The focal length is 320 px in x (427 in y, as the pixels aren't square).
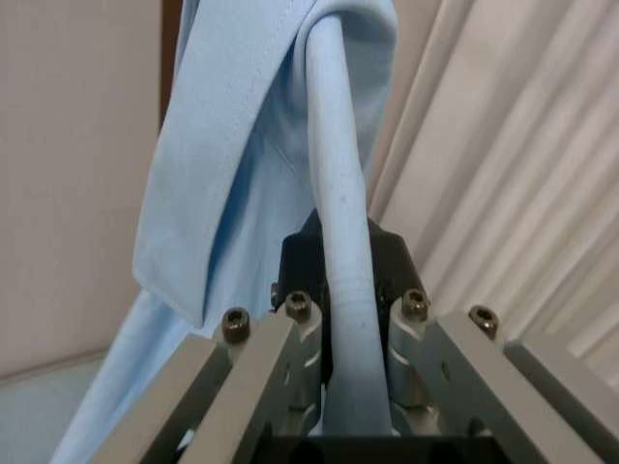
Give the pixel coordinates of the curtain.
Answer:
(503,145)

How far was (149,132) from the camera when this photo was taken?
0.389m

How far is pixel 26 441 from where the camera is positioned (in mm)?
424

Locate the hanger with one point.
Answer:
[338, 193]

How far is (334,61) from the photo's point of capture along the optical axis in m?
0.127

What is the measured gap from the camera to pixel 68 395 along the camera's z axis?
46.5cm
